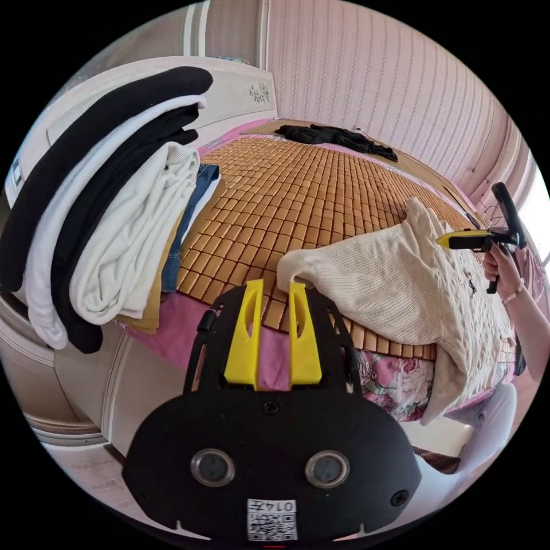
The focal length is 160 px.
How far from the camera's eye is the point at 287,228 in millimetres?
318

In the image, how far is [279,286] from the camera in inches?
9.84

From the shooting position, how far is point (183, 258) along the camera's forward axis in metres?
0.275

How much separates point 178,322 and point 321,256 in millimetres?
256

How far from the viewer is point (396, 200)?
0.433m

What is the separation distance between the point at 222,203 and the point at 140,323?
1.034 feet

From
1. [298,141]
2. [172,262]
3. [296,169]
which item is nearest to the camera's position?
[172,262]

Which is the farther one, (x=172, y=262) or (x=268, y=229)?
(x=268, y=229)

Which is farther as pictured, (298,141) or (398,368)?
(298,141)

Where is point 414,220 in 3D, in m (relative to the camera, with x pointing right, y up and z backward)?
(0.361, 0.159, -0.317)

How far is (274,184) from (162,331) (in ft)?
1.444

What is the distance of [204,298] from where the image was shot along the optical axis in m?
0.242

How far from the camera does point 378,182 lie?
1.595 ft

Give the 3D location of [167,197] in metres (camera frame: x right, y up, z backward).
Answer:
(-0.162, 0.121, -0.185)

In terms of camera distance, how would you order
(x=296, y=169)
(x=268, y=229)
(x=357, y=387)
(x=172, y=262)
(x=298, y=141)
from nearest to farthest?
1. (x=357, y=387)
2. (x=172, y=262)
3. (x=268, y=229)
4. (x=296, y=169)
5. (x=298, y=141)

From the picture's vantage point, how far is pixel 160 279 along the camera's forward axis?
0.210 m

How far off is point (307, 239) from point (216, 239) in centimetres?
17.9

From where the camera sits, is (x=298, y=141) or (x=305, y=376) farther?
(x=298, y=141)

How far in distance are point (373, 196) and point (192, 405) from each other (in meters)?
0.594

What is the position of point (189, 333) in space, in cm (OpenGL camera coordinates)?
(-13.5, -8.1, -21.8)

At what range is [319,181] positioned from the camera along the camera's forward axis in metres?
0.435

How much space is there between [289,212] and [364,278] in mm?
213

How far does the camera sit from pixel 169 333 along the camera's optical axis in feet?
0.710
